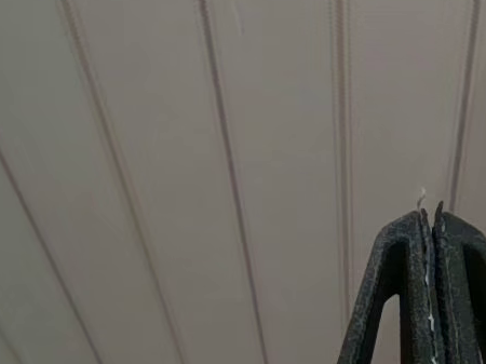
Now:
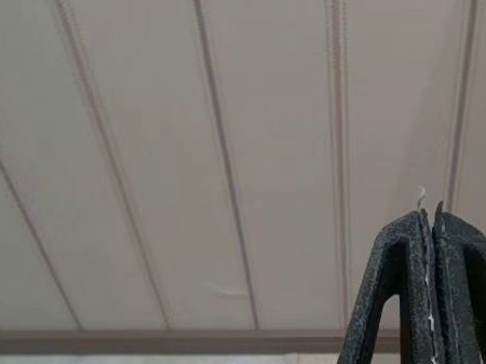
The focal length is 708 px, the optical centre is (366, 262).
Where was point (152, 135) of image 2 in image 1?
[194, 277]
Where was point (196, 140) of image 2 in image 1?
[229, 281]
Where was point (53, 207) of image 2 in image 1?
[109, 326]
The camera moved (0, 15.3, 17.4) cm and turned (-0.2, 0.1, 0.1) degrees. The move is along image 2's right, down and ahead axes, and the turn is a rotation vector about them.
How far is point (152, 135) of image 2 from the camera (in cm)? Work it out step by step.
Match in image 1: (194, 277)
Lens distortion: small
Corrected for the turn = (194, 277) rotated by (0.2, -0.1, -0.1) degrees = (193, 275)
Shift in y = 275 - 135 = 140 px
Pixels from centre = 275 - 262 = 13 px
Depth = (focal length * move down - pixels from centre * move ahead) / shift = (708 * 15.3 - 13 * 17.4) / 140 = (10832.4 - 226.2) / 140 = 10606.2 / 140 = 75.8 cm
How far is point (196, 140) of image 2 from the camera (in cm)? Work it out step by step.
Match in image 1: (229, 281)
Lens distortion: small
Corrected for the turn = (229, 281) rotated by (0.2, -0.1, -0.1) degrees = (228, 279)
Shift in y = 279 - 140 = 139 px
Pixels from centre = 279 - 262 = 17 px
Depth = (focal length * move down - pixels from centre * move ahead) / shift = (708 * 15.3 - 17 * 17.4) / 139 = (10832.4 - 295.8) / 139 = 10536.6 / 139 = 75.8 cm
